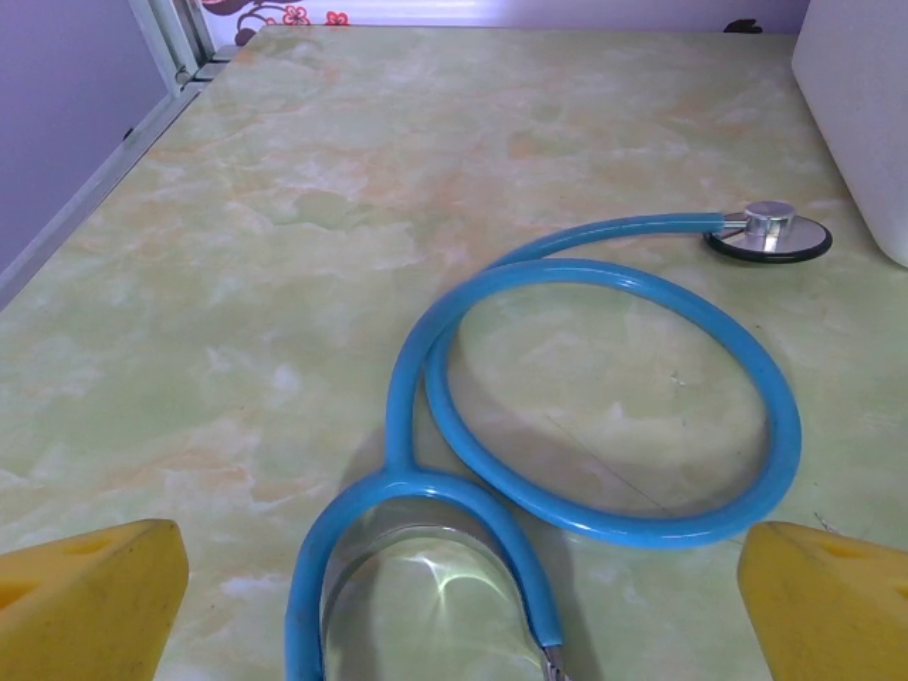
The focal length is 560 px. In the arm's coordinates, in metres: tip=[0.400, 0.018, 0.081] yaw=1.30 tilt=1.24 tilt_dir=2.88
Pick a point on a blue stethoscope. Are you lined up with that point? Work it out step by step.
Blue stethoscope: at (414, 383)
Going straight down, the gripper lands at: (469, 623)
Offset right in the image ≈ -0.018 m
Offset up in the image ≈ 0.071 m
Image right, in the arm's axes = (cos(yaw), sin(yaw)) = (cos(1.30), sin(1.30)) = (0.267, 0.964)
Image up, in the arm's axes = (-sin(yaw), cos(yaw)) = (-0.964, 0.267)
Move = offset right × image right + offset up × image up = -0.018 × (0.267, 0.964) + 0.071 × (-0.964, 0.267) = (-0.073, 0.002) m
Goal = tip + move = (0.400, 0.018) + (-0.073, 0.002) = (0.327, 0.020) m
Length of the move = √((-0.073)² + 0.002²) = 0.073 m
Lined up (within 0.02 m)? 0.073 ≥ 0.02, so no
